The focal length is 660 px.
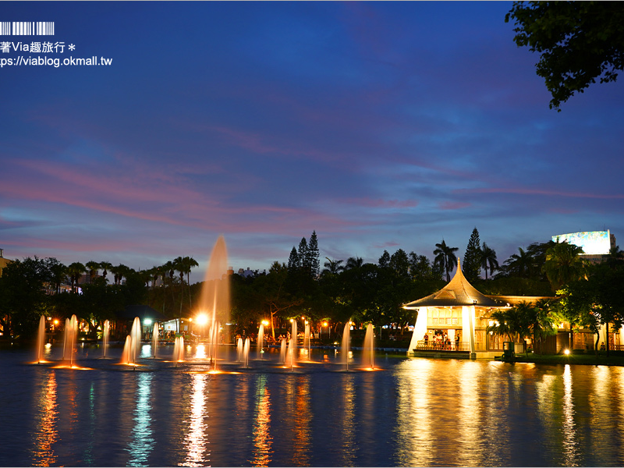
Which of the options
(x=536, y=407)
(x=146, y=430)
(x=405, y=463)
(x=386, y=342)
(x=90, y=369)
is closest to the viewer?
(x=405, y=463)

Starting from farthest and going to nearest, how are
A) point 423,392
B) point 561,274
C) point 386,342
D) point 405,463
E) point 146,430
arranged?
point 386,342
point 561,274
point 423,392
point 146,430
point 405,463

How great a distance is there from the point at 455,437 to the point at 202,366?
23967 millimetres

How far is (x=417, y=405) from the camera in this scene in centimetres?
1804

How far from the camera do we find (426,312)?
5719 cm

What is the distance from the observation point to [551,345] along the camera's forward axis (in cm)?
5626

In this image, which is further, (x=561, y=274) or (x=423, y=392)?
(x=561, y=274)

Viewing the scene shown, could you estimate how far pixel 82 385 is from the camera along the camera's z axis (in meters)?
22.7

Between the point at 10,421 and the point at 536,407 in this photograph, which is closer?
the point at 10,421

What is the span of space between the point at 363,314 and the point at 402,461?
2676 inches

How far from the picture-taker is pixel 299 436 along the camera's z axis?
12973 millimetres

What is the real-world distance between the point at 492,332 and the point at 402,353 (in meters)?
8.20

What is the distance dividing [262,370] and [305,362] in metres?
8.69

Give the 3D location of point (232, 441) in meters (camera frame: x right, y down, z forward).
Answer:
(-1.48, 3.89, 12.31)

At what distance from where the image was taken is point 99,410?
16.2 meters

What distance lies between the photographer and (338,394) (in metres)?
21.2

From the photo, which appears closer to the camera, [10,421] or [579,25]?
[579,25]

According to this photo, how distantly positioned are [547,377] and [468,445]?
1936 cm

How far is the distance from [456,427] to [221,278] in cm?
2631

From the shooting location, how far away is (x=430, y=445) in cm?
1203

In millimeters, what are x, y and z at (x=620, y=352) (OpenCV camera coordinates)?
(23785, 9173, 50348)

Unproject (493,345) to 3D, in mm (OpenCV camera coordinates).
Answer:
(15718, 9634, 56736)

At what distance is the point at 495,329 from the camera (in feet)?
172
